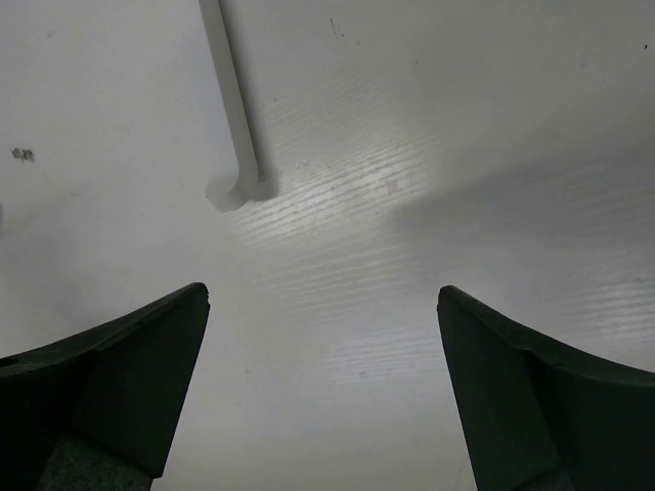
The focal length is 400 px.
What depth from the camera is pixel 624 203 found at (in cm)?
20.4

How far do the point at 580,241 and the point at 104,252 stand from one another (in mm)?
367

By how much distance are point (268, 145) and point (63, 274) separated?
0.263m

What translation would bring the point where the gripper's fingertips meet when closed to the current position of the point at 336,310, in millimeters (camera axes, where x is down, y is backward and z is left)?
(28, -132, -5)

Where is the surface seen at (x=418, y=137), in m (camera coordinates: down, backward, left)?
(-0.061, -0.235, -0.048)

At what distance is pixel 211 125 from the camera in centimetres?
26.3

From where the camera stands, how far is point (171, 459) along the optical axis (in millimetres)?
386

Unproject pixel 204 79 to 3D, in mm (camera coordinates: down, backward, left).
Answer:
(-105, -257, 85)

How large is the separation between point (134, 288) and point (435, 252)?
0.865 ft

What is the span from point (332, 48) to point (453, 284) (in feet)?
0.530

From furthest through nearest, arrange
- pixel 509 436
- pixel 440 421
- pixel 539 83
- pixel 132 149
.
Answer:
pixel 132 149 → pixel 440 421 → pixel 539 83 → pixel 509 436

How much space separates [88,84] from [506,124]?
0.316 m

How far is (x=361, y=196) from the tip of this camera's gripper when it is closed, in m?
0.119

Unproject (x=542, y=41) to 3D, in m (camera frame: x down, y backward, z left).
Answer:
(-0.102, -0.202, -0.105)

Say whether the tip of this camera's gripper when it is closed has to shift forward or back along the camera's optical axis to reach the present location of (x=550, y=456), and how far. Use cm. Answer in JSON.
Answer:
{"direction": "back", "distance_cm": 7.7}

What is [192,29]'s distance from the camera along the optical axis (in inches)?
9.91

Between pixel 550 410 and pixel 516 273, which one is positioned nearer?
pixel 550 410

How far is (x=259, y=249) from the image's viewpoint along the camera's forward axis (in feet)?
0.963

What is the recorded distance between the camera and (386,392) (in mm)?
281

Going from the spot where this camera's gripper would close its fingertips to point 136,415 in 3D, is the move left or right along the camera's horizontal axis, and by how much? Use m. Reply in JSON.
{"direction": "left", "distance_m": 0.044}

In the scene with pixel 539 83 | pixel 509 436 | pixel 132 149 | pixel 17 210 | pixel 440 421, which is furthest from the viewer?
pixel 17 210

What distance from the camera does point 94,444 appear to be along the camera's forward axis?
0.082m

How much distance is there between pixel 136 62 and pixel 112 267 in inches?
6.91

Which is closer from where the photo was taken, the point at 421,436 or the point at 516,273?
the point at 516,273

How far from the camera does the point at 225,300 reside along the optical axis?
12.45 inches

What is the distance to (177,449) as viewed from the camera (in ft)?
1.246

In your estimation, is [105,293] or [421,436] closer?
[421,436]
